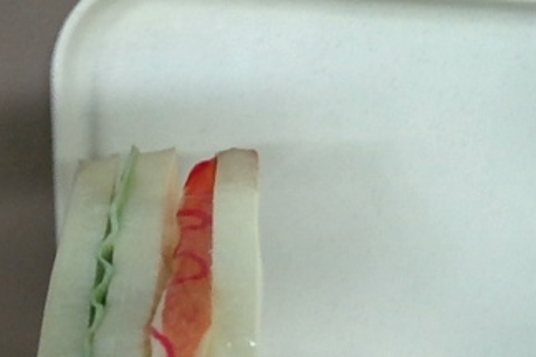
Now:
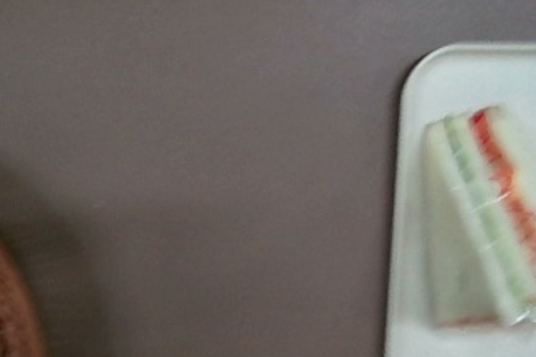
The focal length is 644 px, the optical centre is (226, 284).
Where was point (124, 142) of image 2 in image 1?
out of view
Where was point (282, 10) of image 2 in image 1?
out of view
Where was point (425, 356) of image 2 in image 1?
out of view
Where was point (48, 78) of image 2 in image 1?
out of view
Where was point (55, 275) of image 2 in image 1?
out of view
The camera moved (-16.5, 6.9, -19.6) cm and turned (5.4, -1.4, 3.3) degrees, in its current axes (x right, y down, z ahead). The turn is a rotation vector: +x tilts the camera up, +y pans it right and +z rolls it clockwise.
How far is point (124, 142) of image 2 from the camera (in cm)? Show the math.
Match in image 1: out of view, so can't triangulate
Depth by eye ~ 42.2 cm
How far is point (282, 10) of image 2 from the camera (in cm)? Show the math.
Match in image 1: out of view, so can't triangulate
Depth by eye ~ 40.3 cm
